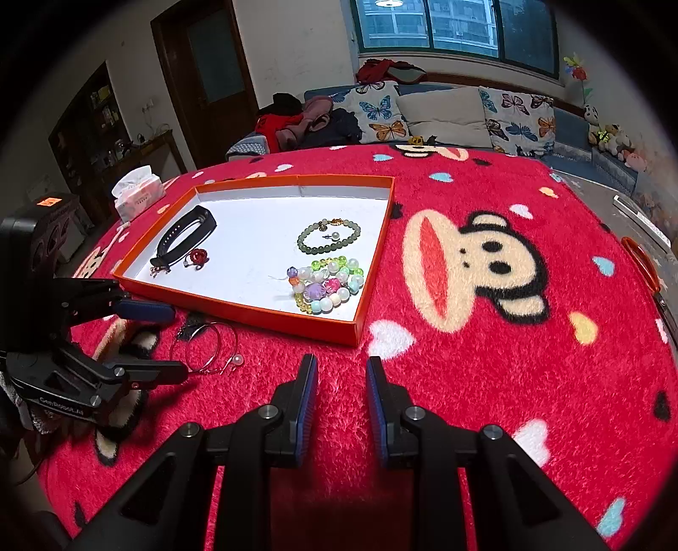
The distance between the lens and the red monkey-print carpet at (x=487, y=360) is 6 in.
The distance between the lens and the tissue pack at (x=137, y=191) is 16 in.
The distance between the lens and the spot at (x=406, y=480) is 4 in.
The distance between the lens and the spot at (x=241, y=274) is 9 in.
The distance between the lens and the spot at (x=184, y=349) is 7 in.
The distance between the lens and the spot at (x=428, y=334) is 7 in.
